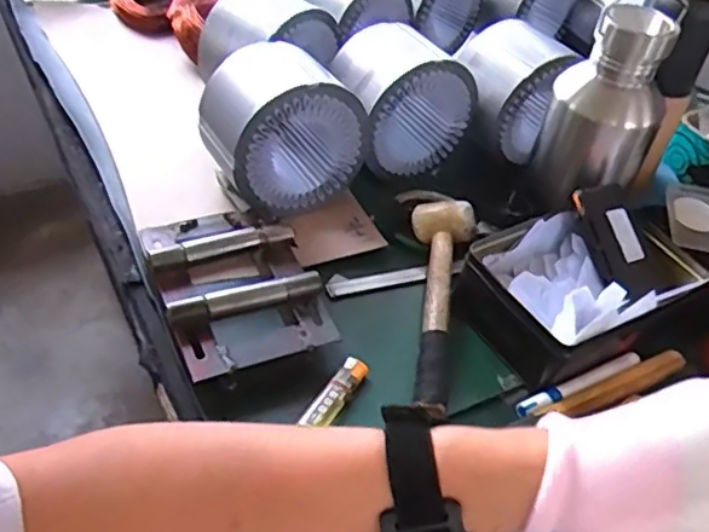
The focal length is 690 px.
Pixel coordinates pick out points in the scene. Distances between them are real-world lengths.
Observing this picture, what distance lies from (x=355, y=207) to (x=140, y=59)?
61.9 centimetres

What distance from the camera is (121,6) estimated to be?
1.043m

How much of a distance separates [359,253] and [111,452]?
448 millimetres

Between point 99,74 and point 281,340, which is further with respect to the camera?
point 99,74

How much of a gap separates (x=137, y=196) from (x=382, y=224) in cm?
76.5

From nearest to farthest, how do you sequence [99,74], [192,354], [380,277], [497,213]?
1. [192,354]
2. [380,277]
3. [497,213]
4. [99,74]

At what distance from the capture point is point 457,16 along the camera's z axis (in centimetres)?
106.5

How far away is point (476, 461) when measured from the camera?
292 millimetres

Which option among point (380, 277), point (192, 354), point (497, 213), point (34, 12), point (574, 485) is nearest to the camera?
point (574, 485)

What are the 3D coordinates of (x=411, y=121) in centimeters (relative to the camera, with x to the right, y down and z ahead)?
(6.6, -16.6, 78.8)

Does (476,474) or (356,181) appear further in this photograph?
(356,181)

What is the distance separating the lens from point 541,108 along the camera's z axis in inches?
32.21

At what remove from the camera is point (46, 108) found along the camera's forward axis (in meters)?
0.876

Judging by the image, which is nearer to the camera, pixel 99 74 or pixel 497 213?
pixel 497 213

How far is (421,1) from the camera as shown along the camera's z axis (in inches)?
39.07

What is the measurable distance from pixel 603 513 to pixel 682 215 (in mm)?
602

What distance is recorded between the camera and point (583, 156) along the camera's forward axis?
76.2 centimetres

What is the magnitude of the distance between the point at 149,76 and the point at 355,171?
0.627 metres

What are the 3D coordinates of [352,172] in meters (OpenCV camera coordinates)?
(-0.002, -0.104, 0.761)

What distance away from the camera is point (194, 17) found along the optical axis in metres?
1.002

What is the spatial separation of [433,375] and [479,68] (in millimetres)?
416

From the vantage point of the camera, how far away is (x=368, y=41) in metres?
0.792

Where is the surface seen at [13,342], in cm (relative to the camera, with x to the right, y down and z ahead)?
(-77.1, 17.4, 155.4)
